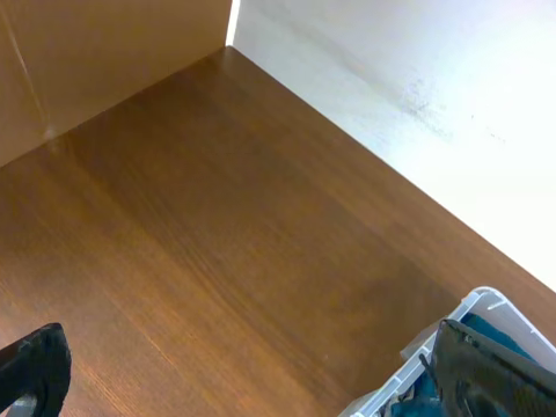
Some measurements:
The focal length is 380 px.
Which of the surface at (542, 258) and the surface at (415, 399) is at the greater distance from the camera? Answer: the surface at (542, 258)
Camera-to-surface at (60, 183) range? Answer: 0.557 meters
What is the distance between the surface at (260, 79) and the surface at (145, 139), measured point to point? Answer: 0.282 meters
Tell me the distance between the camera and the surface at (183, 247). Answer: 0.553 meters
Which is the more distant of the surface at (145, 139) and the surface at (254, 71)? Answer: the surface at (254, 71)
Looking at this photo, what's the depth of the surface at (260, 79)? Answer: 0.780 meters
